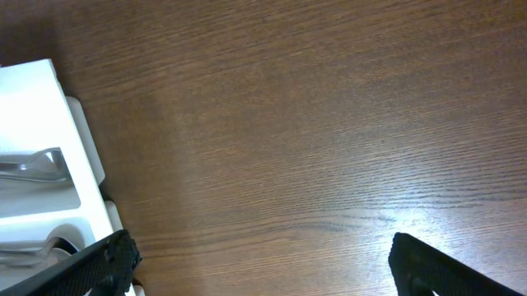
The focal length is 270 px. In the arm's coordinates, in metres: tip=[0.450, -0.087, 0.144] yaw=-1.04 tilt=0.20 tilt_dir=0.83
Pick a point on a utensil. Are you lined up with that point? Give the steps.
Utensil: at (41, 167)
Going straight down, the gripper lands at: (272, 146)
Gap right in the image ≈ -0.225 m
Gap up in the image ≈ -0.024 m
Image right, in the arm's axes = (cos(yaw), sin(yaw)) = (cos(-1.04), sin(-1.04)) = (0.506, -0.862)
Image up, in the arm's axes = (-sin(yaw), cos(yaw)) = (0.862, 0.506)
Move = gap right × image right + gap up × image up = -0.225 × (0.506, -0.862) + (-0.024) × (0.862, 0.506) = (-0.135, 0.182) m
Goal = tip + move = (0.450, -0.087) + (-0.135, 0.182) = (0.315, 0.095) m
Length of the move = √((-0.135)² + 0.182²) = 0.227 m
Lined up (within 0.02 m)? 0.227 ≥ 0.02, so no
